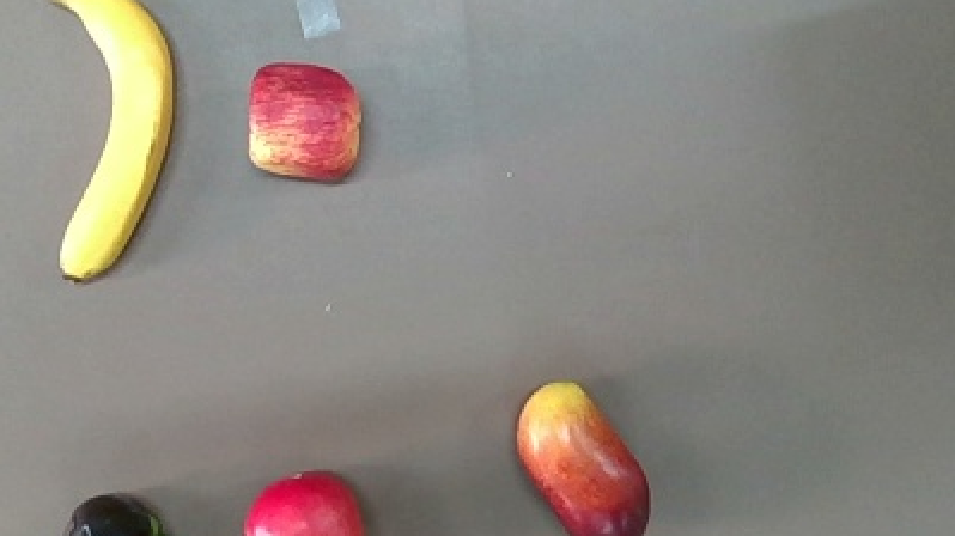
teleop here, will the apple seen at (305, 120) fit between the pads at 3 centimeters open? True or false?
false

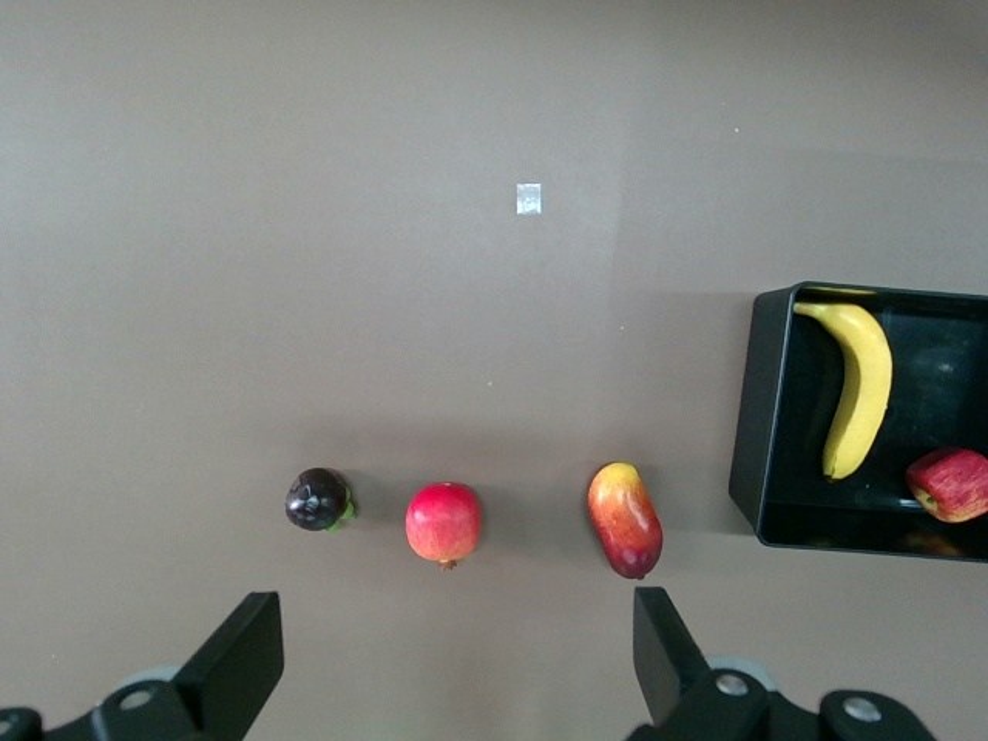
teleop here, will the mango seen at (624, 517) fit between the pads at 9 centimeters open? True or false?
true

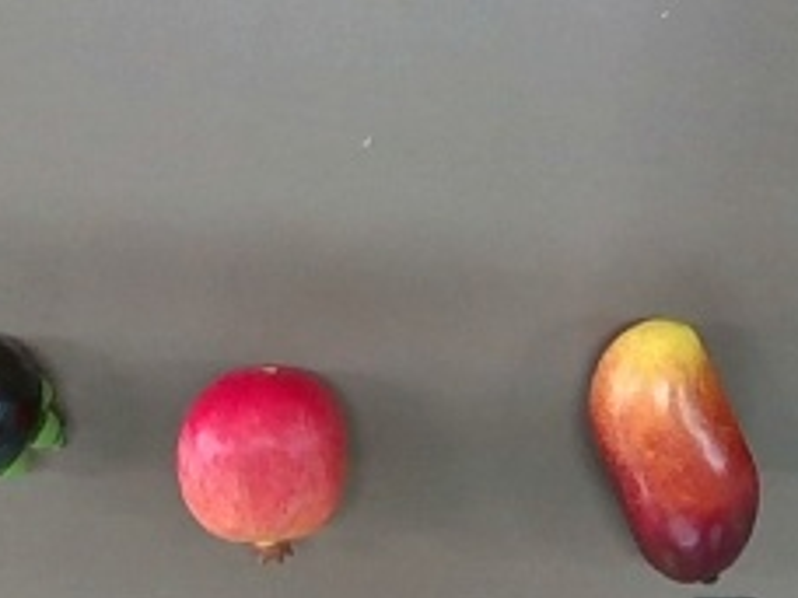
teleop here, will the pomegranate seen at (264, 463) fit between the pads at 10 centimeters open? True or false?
true

